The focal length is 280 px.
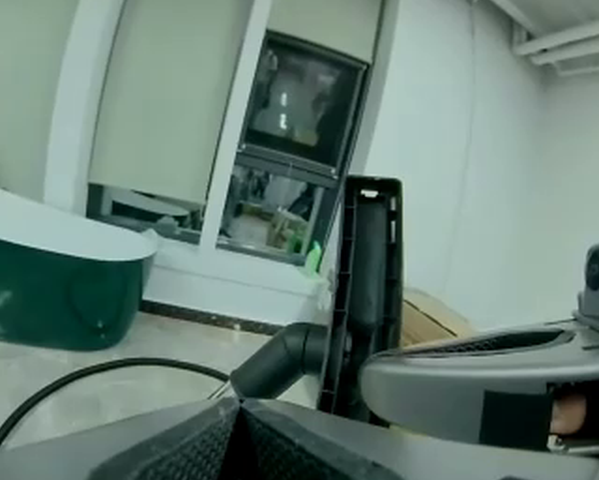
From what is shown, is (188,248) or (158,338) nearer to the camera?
(158,338)

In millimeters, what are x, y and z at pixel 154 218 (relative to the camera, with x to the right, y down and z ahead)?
(-1077, -176, 1936)

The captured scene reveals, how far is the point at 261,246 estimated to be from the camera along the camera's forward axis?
1916 mm

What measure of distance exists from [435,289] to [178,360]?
175.8cm

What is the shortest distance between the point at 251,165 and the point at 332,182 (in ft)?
1.80

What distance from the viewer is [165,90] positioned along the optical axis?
142.6 cm

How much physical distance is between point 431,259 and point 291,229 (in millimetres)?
983

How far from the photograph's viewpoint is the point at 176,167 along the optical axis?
1.54 m

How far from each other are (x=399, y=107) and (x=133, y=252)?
5.488ft

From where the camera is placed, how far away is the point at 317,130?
71.86 inches

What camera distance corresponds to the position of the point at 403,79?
1.62 m

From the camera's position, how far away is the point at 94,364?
0.94 metres

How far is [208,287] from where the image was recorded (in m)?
1.58

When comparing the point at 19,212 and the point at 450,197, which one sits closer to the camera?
the point at 19,212

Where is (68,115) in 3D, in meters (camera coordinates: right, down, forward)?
(-1.213, -0.717, 1.157)

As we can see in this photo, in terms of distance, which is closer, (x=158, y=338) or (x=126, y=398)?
(x=126, y=398)

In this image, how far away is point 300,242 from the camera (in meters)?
1.99

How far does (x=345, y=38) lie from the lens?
1.67m

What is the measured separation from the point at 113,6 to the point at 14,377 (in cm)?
196.5

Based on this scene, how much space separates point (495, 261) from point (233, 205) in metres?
2.03

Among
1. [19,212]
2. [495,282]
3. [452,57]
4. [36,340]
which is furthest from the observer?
[495,282]

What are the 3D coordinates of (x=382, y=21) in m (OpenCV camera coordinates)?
(0.615, -1.455, 1.687)

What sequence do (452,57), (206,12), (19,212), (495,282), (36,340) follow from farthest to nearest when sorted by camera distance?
1. (495,282)
2. (452,57)
3. (206,12)
4. (19,212)
5. (36,340)
